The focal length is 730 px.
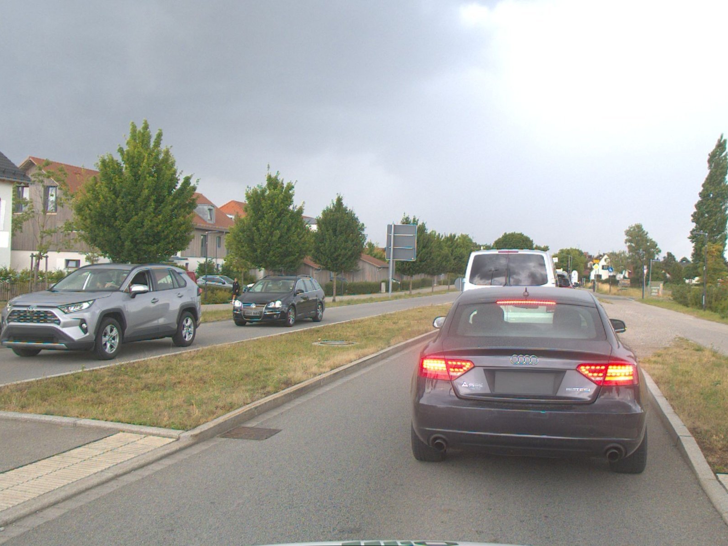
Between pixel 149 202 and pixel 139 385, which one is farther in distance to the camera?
pixel 149 202

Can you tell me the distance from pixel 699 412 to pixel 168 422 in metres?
5.49

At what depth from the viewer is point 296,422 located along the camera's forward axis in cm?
763

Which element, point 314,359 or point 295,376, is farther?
point 314,359

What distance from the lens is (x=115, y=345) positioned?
507 inches

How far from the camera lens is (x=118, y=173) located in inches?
1049

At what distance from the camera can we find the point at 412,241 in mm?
60568

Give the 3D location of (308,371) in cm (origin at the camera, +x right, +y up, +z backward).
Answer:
(-81, -137, -1070)

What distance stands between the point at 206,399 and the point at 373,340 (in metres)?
8.04

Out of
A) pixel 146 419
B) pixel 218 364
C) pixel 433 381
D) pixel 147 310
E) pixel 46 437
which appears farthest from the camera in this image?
pixel 147 310

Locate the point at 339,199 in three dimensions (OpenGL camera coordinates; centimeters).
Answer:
(-170, 488, -5081)

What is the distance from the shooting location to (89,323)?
12225mm

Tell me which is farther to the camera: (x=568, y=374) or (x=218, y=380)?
(x=218, y=380)

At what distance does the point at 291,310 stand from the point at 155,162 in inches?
370

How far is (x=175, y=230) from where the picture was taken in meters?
26.6

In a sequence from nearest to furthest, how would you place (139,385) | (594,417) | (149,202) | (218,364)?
1. (594,417)
2. (139,385)
3. (218,364)
4. (149,202)

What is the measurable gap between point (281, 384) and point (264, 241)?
28624 mm

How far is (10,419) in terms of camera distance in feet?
23.8

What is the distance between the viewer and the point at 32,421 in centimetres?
719

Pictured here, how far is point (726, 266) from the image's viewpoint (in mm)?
58320

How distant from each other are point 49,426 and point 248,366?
14.4 ft

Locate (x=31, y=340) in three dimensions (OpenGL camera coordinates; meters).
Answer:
(-5.57, -1.08, -12.29)

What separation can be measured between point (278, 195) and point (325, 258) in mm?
11956
